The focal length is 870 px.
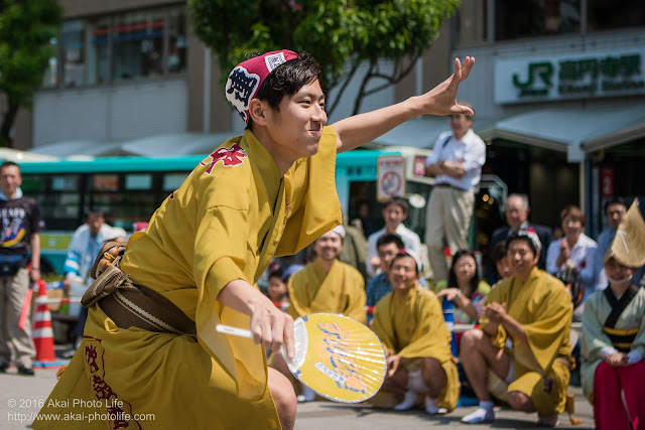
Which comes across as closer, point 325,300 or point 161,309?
point 161,309

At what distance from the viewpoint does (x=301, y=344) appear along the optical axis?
246 cm

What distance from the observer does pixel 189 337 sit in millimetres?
2615

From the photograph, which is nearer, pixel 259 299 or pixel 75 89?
pixel 259 299

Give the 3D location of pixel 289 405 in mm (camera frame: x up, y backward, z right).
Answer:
(-572, -2611, -98)

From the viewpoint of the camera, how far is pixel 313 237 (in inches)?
112

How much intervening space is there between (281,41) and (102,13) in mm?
10366

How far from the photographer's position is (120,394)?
2613mm

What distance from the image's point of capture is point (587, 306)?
6.03 meters

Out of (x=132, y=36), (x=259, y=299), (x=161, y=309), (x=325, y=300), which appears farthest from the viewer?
(x=132, y=36)

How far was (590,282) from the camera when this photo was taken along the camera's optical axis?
831 centimetres

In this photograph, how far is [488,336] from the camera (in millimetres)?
6727

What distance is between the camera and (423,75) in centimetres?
1719

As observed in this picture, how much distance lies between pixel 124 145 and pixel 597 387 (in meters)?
14.6

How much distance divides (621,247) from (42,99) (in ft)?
65.6

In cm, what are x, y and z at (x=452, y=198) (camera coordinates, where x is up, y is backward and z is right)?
(17, -898, 134)

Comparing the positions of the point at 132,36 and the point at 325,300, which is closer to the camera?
the point at 325,300

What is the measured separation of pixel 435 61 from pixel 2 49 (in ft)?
28.9

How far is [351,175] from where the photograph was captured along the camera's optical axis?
1309 cm

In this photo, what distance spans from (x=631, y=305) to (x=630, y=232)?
19.5 inches

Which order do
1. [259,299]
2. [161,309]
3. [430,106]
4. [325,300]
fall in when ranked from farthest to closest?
[325,300], [430,106], [161,309], [259,299]

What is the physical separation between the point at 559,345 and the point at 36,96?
64.4 ft

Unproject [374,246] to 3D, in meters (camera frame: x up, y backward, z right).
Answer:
(-0.34, -9.60, 0.57)
